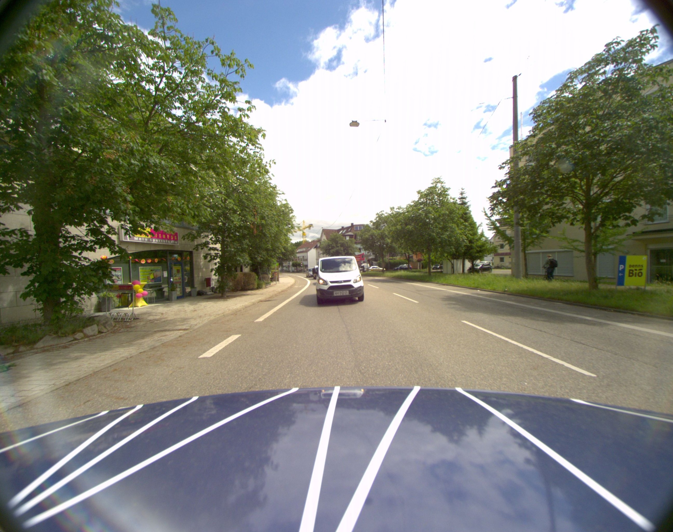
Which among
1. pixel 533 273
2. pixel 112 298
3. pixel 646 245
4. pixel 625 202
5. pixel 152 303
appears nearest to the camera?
pixel 625 202

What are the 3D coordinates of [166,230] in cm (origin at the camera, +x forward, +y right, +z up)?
(921, -669, 147)

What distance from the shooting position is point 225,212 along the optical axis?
13.2m

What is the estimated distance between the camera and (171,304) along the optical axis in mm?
12763

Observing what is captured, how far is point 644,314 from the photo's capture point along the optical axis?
21.2 feet

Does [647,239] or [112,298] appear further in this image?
[647,239]

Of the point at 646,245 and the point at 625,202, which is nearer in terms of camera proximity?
the point at 625,202

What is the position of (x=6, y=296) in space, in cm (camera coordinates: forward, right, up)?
(765, -1074, -88)

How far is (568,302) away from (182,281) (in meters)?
18.6

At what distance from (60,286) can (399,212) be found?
2216 cm

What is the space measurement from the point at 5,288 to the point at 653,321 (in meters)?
19.0

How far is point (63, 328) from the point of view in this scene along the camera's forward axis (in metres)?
6.03

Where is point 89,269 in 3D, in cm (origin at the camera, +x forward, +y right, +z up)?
(714, -750, -2)

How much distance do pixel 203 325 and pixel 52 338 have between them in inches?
128

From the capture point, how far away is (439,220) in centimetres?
2028

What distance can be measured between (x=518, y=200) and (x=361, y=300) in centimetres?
713

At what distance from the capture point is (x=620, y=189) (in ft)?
26.4

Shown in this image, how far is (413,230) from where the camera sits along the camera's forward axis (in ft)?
63.3

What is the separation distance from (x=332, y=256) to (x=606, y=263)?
46504 millimetres

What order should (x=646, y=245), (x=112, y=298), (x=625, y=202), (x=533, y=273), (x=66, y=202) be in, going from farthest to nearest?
1. (x=533, y=273)
2. (x=646, y=245)
3. (x=112, y=298)
4. (x=625, y=202)
5. (x=66, y=202)

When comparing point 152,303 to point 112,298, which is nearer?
point 112,298

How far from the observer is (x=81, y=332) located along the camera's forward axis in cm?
642

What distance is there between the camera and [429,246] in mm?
22319
